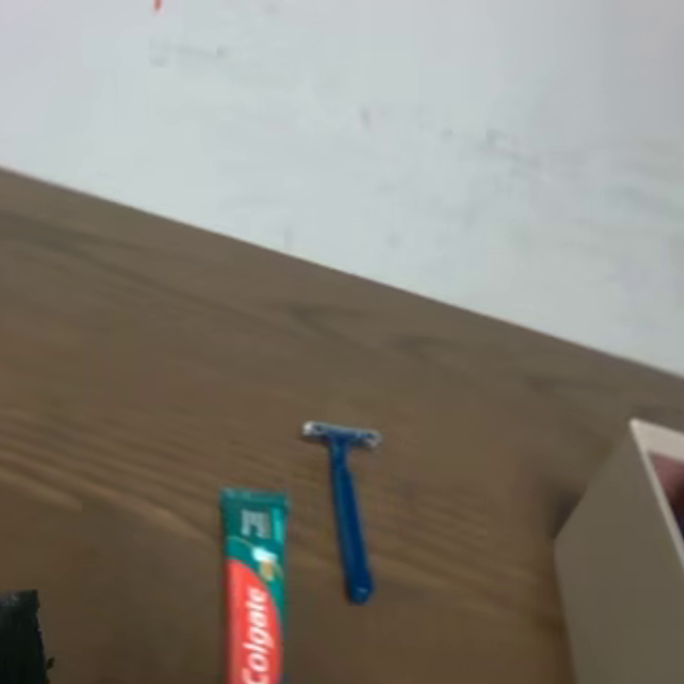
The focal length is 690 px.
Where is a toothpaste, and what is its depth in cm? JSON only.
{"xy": [251, 508], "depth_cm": 32.7}
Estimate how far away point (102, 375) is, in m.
0.394
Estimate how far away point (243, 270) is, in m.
0.560
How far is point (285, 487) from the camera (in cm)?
36.1
